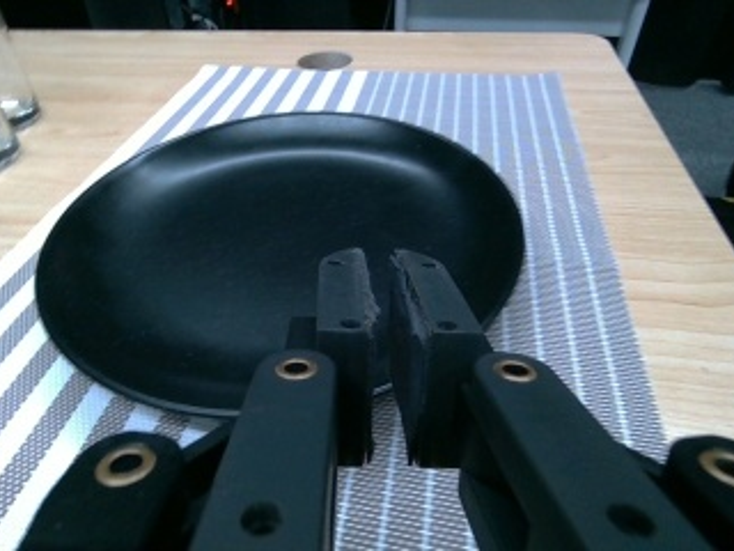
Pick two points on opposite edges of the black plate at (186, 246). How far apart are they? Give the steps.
Real span ≈ 20.4 cm
Edges: (49, 331), (491, 172)
Apparent span = √((491 - 49)² + (331 - 172)²) = 470 px
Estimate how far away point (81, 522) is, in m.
0.050
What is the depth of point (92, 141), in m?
0.356
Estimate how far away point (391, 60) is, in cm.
44.0
